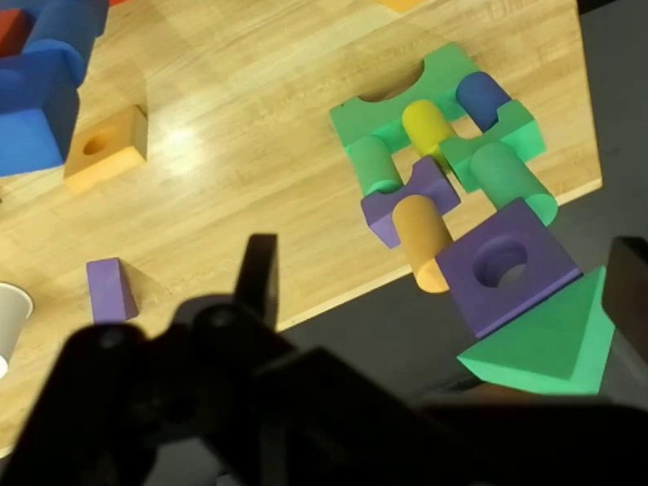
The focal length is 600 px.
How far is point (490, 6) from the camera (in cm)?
62.0
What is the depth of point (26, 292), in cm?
71.3
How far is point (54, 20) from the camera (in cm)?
38.0
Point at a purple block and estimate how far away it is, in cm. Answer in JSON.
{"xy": [509, 241], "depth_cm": 39.6}
